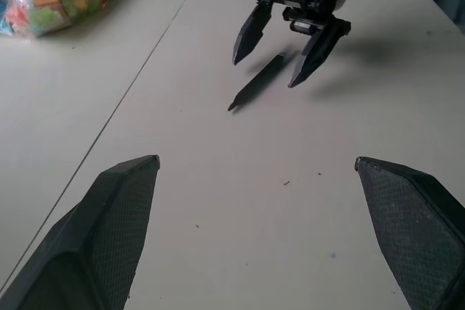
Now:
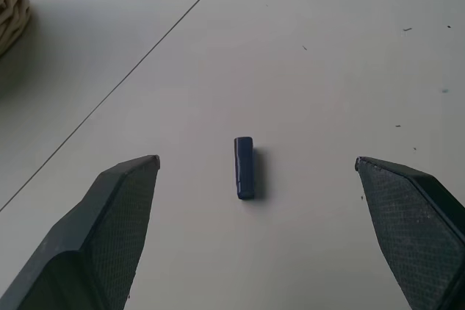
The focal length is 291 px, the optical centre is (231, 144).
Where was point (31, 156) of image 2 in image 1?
out of view
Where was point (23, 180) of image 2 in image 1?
out of view
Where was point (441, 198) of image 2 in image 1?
on the gripper
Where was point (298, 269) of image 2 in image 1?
out of view
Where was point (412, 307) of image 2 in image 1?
on the gripper
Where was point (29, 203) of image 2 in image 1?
out of view
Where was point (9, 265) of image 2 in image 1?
out of view
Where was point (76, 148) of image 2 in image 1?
out of view
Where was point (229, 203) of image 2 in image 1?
out of view
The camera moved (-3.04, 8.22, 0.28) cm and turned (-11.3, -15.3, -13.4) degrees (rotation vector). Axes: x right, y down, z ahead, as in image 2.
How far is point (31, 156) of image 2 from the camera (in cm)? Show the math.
Same point in image 1: out of view, so can't triangulate
Depth by eye ≈ 18.3 cm
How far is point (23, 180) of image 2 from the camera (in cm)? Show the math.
Same point in image 1: out of view, so can't triangulate
Depth by eye ≈ 17.4 cm
